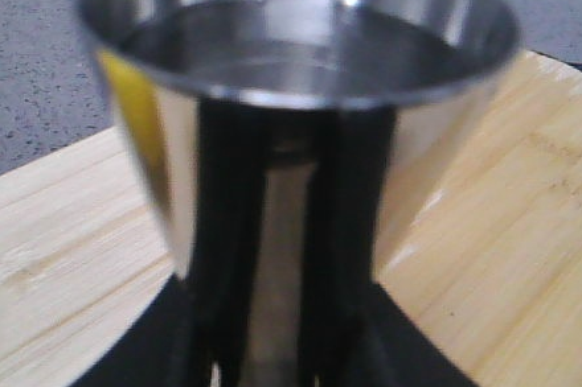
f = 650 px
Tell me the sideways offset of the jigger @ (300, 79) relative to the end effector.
right: 4mm
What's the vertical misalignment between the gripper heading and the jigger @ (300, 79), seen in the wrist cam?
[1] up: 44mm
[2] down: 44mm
1
